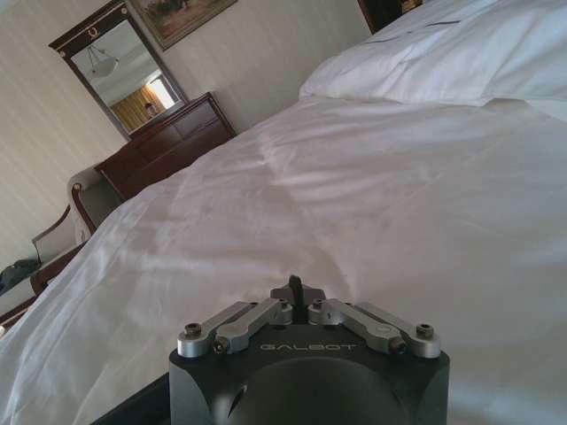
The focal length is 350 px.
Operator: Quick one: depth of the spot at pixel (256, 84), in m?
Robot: 3.306 meters
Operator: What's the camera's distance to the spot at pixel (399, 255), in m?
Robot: 0.272 meters
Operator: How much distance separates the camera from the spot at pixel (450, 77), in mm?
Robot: 458 millimeters
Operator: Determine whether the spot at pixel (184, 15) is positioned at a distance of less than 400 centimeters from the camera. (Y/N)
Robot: Y
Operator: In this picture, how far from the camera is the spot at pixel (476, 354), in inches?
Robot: 7.0 inches
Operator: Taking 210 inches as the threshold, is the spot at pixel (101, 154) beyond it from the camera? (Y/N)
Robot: N
